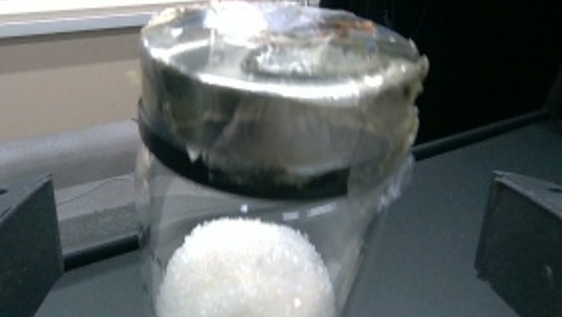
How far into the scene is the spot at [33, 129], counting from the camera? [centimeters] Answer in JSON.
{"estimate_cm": 132.7}
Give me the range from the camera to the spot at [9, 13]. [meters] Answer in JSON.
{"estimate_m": 1.187}
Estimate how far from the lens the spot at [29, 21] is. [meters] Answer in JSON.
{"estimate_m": 1.187}
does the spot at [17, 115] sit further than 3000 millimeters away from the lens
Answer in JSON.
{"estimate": false}
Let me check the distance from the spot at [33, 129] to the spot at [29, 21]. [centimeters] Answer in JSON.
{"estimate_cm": 34.5}
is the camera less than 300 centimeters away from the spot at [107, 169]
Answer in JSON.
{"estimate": true}
